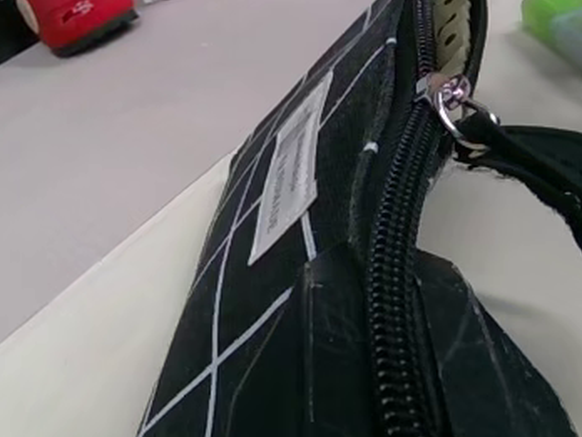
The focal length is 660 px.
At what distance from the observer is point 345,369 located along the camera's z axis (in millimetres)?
67

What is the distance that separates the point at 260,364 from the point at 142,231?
8.10 inches

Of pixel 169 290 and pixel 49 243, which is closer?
pixel 169 290

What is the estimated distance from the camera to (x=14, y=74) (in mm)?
580

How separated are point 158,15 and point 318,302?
20.73 inches

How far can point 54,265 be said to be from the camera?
0.915 feet

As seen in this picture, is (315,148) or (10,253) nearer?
(315,148)

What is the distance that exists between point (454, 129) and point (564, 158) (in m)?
0.018

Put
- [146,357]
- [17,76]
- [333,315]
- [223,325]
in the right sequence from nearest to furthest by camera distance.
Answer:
[333,315] → [223,325] → [146,357] → [17,76]

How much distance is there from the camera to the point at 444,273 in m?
0.081

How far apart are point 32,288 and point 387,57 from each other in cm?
19.6

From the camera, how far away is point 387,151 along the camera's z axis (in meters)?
0.103

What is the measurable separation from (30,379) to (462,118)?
178 mm

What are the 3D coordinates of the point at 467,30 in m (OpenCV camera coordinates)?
(0.036, -0.039, 0.135)

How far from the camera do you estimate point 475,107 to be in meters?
0.106

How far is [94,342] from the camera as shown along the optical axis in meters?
0.225

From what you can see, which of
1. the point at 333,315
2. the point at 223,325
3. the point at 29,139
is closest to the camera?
the point at 333,315

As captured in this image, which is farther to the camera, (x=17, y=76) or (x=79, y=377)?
(x=17, y=76)

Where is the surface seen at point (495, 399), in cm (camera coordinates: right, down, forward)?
(2.0, 1.8, 6.3)

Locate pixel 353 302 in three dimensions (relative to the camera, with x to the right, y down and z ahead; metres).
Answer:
(0.007, 0.010, 0.075)

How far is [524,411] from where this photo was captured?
0.063 metres

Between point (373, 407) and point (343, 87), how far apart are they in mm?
96

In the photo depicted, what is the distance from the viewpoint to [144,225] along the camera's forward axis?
0.277 meters
